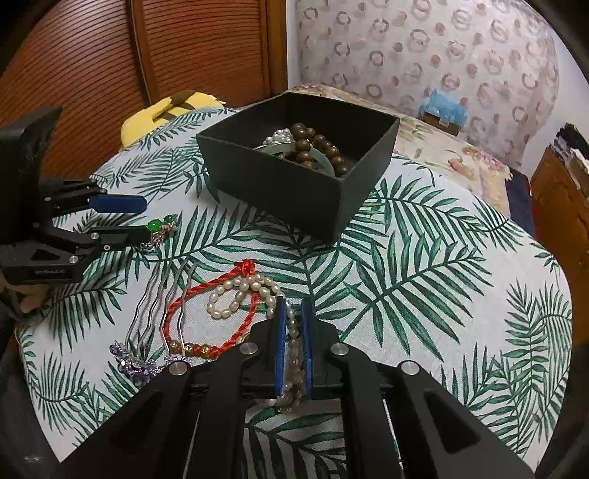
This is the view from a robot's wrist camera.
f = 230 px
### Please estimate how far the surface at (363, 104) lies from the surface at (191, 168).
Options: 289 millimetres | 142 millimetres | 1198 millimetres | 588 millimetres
1198 millimetres

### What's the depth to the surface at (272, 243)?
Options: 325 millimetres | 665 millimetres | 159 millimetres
159 millimetres

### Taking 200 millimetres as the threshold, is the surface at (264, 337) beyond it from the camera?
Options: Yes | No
No

